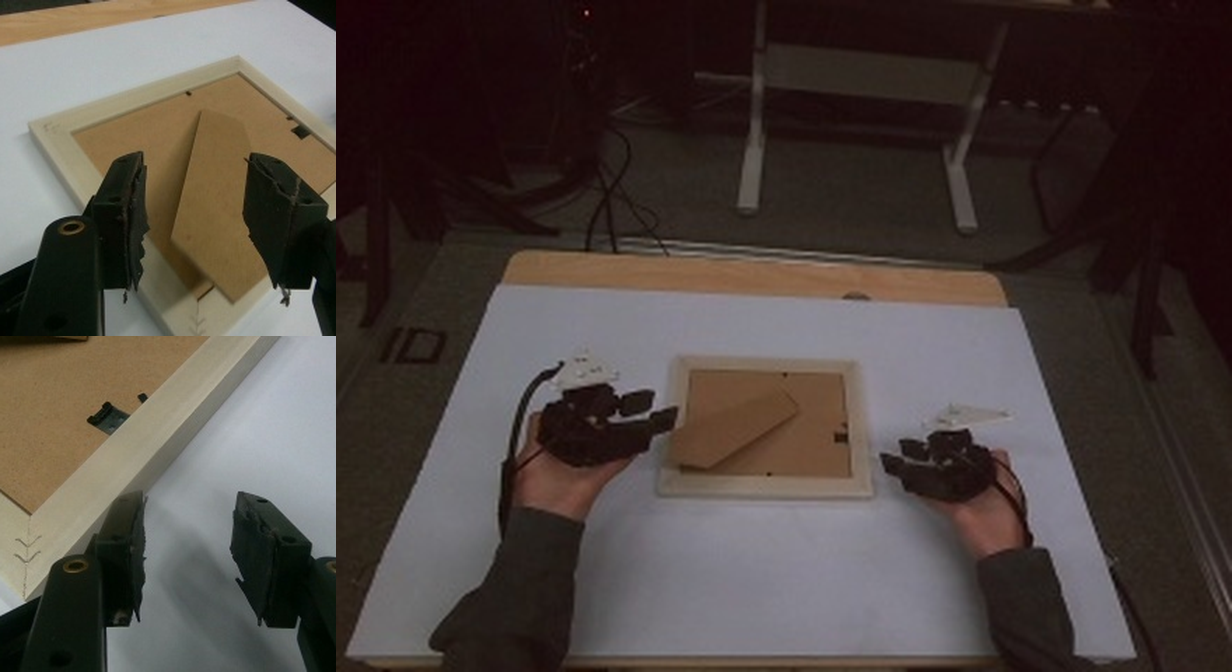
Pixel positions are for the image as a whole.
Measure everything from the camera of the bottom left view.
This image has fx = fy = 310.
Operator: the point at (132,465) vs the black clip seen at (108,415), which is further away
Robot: black clip seen at (108,415)
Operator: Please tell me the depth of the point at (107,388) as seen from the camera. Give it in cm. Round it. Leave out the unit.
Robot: 15
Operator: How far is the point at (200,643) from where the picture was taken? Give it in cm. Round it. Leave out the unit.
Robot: 11
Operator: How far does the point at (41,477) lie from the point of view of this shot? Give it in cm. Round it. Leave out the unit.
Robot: 11
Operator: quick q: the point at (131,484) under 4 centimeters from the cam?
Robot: no
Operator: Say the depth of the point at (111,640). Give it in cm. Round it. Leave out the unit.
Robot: 11
